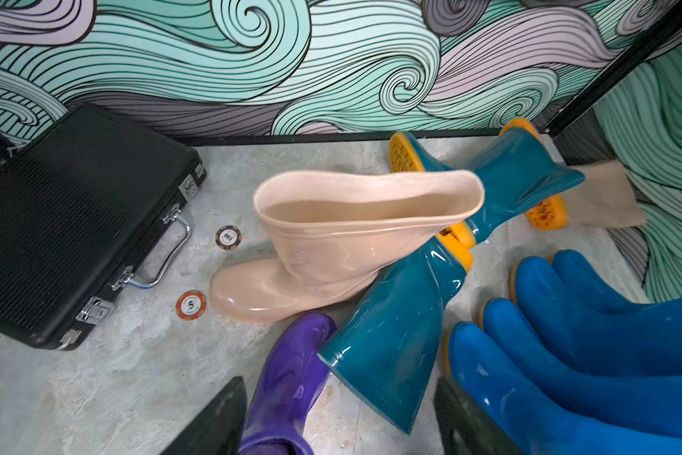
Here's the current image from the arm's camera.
When the blue boot @ <555, 434> is moved to the beige boot @ <308, 206>, is the motion up or down in the image?
[A] up [B] down
[A]
The blue boot @ <555, 434> is fixed in place. Closer to the camera or farther from it: which way does the beige boot @ <308, 206> have to go to reach it?
[A] closer [B] farther
[B]
Imagine someone sliding the blue boot @ <555, 434> over to the beige boot @ <308, 206>. Right or left, in the image?
[A] right [B] left
[B]
